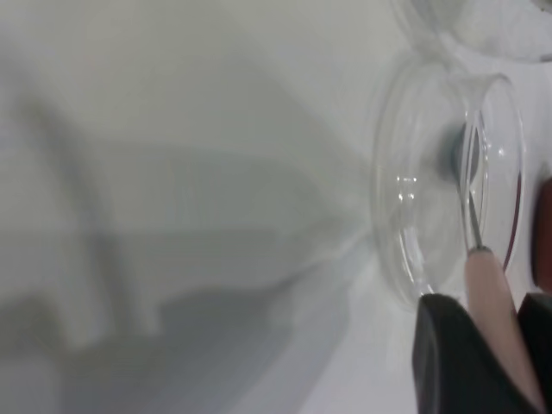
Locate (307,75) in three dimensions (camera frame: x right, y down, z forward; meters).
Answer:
(0.006, -0.035, 0.134)

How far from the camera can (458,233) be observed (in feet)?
0.762

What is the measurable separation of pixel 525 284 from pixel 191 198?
0.294m

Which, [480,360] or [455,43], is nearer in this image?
[480,360]

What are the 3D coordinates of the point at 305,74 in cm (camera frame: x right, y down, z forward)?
(0.6, -3.5, 13.3)

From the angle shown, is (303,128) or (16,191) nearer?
(16,191)

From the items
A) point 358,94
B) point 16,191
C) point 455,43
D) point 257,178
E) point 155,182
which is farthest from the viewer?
point 455,43

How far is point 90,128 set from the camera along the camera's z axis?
0.086 metres

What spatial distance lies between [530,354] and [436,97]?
0.112 metres

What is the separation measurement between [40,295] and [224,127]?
4.9 cm

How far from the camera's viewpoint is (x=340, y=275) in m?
0.154

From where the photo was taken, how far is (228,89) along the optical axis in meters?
0.111

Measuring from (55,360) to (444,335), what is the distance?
2.74 inches

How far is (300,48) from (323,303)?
6.8 cm

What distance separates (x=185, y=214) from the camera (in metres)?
0.104

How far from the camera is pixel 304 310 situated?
14.0 cm

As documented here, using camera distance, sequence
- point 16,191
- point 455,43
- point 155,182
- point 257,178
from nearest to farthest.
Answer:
point 16,191 → point 155,182 → point 257,178 → point 455,43

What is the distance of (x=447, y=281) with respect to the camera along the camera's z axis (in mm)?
225

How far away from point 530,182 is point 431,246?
16.2 centimetres

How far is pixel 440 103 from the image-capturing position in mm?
205

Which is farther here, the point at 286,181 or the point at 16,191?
the point at 286,181

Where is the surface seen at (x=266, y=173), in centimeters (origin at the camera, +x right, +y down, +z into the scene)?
(-0.3, -0.9, 12.3)

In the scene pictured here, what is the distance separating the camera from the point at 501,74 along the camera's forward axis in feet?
0.885
